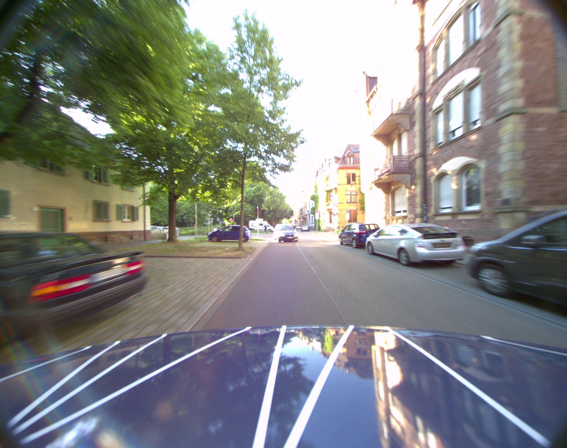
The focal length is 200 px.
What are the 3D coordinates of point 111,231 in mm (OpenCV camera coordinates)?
(-13571, 426, 15557)

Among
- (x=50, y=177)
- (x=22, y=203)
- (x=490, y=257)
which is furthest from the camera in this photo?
(x=50, y=177)

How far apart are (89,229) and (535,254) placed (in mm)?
20548

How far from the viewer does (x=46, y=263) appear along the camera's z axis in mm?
3114

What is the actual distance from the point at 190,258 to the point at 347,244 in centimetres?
967

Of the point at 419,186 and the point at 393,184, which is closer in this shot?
the point at 419,186

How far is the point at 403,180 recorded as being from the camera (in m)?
12.0

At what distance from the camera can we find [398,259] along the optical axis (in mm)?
7358

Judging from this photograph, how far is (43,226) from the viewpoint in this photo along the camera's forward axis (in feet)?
37.3

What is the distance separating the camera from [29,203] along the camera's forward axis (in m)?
10.6

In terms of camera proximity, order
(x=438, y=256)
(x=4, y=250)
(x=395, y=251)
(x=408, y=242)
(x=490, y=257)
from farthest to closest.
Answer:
1. (x=395, y=251)
2. (x=408, y=242)
3. (x=438, y=256)
4. (x=490, y=257)
5. (x=4, y=250)

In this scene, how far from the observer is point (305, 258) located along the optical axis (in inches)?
378

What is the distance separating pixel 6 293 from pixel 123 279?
1170mm

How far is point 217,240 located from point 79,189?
9592mm

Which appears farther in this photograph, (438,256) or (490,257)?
(438,256)

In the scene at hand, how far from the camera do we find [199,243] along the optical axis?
16423 mm

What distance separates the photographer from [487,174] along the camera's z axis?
7764 millimetres

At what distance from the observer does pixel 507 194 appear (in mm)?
7112

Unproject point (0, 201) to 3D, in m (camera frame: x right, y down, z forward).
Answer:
(-13.53, -1.19, 9.47)

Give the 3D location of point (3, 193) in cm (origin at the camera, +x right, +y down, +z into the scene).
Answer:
(-1352, -155, 958)

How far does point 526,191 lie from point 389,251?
4934 millimetres

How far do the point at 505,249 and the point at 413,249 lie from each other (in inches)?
111
